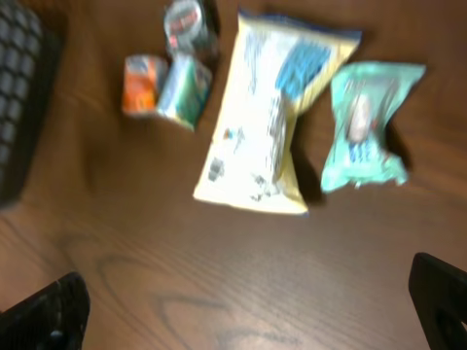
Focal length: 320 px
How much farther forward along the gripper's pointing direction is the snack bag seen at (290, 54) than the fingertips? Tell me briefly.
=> Roughly 23.8 cm.
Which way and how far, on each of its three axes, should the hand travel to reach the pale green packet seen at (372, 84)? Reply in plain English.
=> Looks like 11.8 cm to the right, 2.7 cm up and 21.9 cm forward.
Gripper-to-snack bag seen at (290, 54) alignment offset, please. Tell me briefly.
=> Correction is 4.6 cm to the right and 5.0 cm up.
